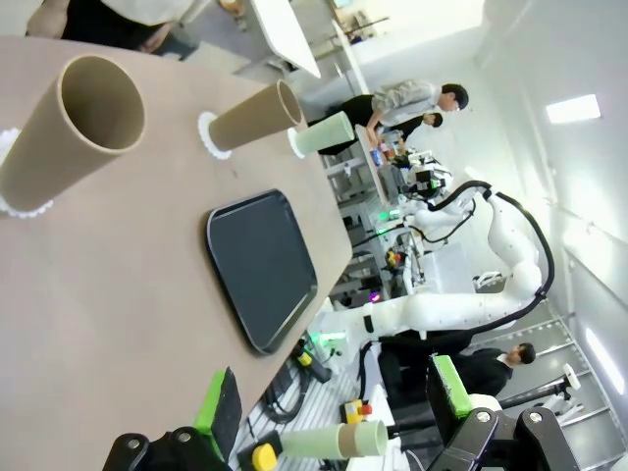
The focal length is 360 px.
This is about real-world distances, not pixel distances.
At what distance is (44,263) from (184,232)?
0.232m

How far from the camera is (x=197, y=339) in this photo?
458 mm

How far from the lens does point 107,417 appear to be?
0.293m

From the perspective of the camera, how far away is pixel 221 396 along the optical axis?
0.109m

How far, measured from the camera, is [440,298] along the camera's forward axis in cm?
97.9

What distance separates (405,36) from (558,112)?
73.55 inches

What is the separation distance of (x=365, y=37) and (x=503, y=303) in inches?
150.29

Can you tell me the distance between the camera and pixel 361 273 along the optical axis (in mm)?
2812

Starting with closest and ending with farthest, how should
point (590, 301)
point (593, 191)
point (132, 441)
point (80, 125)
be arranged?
point (132, 441) → point (80, 125) → point (593, 191) → point (590, 301)

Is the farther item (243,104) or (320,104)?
(320,104)

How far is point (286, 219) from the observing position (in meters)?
0.813

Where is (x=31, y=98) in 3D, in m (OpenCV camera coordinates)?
(-0.318, -0.161, 0.288)

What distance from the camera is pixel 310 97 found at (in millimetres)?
3926

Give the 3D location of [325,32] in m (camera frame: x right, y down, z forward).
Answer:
(0.129, -2.344, 3.548)

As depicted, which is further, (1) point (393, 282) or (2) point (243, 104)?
(1) point (393, 282)

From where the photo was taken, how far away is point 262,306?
24.63 inches

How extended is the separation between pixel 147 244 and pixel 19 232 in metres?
0.179
